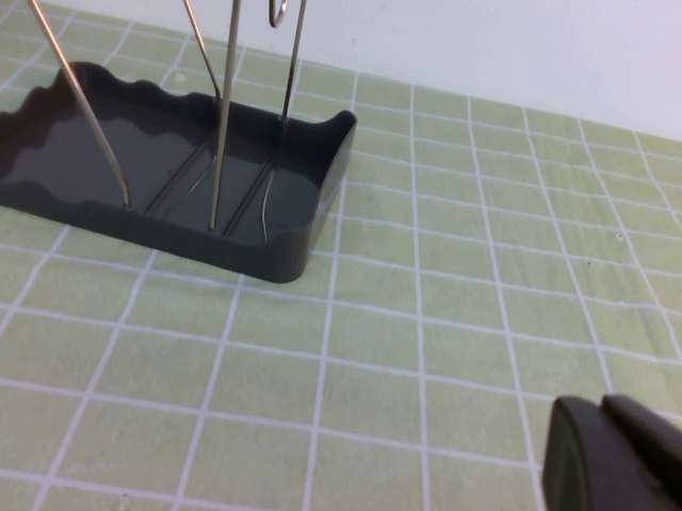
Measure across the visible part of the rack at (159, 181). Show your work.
Real size: about 20.8 cm
Edge pixels: (57, 75), (347, 158)
Size in pixels = sqrt((347 - 57)^2 + (158 - 75)^2) = 302 px
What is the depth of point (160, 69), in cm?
50.8
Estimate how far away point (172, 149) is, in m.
0.426
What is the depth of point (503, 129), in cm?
53.4
